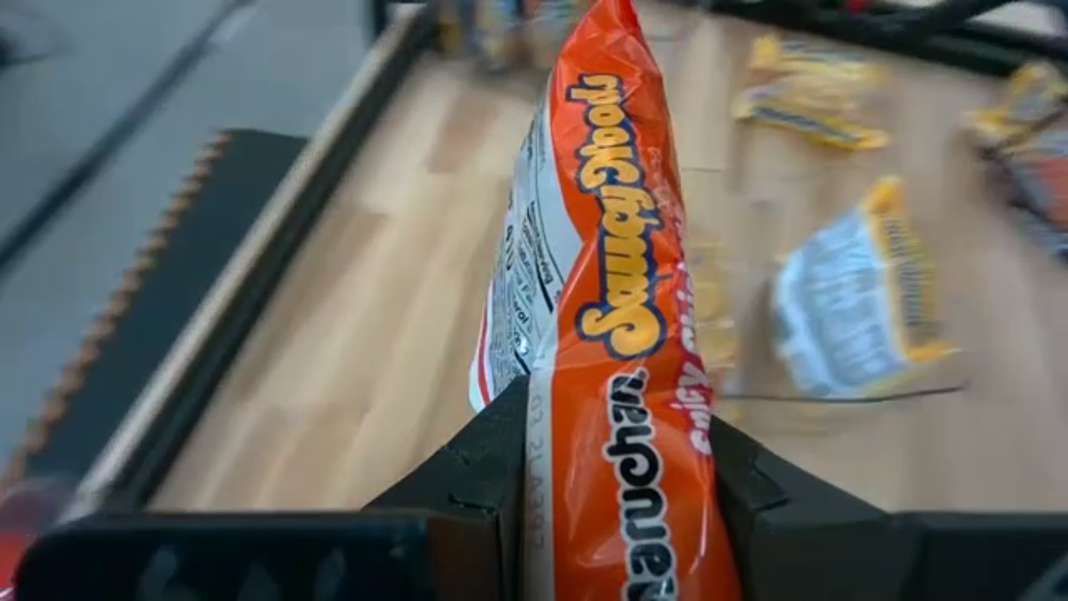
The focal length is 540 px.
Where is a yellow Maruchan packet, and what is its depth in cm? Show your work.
Location: (813, 89)
Edge pixels: (749, 73), (869, 108)
Span in pixels = √((869 − 749)² + (108 − 73)²) = 125 px
True span ≈ 11.5 cm
Depth = focal length × true span ÷ span in pixels = 540 × 11.5 ÷ 125 = 49.7 cm
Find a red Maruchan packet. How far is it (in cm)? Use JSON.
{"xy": [588, 319], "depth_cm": 8.4}
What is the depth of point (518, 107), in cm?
50.9
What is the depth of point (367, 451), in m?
0.34
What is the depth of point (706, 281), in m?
0.38
